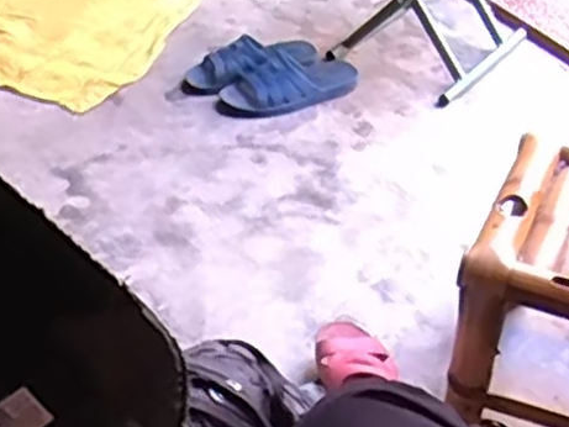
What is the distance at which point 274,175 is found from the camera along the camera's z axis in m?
1.35

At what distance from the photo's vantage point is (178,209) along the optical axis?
1297mm

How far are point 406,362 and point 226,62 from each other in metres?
0.71

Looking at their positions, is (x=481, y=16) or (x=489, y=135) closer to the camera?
(x=489, y=135)

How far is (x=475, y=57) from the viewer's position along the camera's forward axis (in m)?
1.58

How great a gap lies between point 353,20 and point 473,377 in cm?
101.9

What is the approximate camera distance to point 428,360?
104.2 cm

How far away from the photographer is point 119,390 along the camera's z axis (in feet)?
1.51

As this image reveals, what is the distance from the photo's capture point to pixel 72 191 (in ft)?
4.38

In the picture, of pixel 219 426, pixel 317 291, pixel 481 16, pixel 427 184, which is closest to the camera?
pixel 219 426

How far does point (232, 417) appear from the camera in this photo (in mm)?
504

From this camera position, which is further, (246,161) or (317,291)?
(246,161)

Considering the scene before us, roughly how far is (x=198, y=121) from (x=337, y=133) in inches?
9.46

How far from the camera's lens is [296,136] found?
143.6 centimetres

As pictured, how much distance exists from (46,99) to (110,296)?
1179mm

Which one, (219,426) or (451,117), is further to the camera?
(451,117)

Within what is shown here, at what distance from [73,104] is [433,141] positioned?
62.9cm

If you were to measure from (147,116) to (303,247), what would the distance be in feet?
1.41

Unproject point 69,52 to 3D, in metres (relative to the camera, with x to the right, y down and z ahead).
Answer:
(-0.414, -0.313, 1.704)

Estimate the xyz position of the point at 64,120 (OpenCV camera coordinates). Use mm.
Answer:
(-367, -156, 1473)

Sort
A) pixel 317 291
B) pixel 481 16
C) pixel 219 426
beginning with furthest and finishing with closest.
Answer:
1. pixel 481 16
2. pixel 317 291
3. pixel 219 426

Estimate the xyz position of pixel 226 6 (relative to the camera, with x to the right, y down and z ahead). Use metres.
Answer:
(-0.117, -0.424, 1.767)

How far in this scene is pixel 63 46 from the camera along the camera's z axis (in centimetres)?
172.1
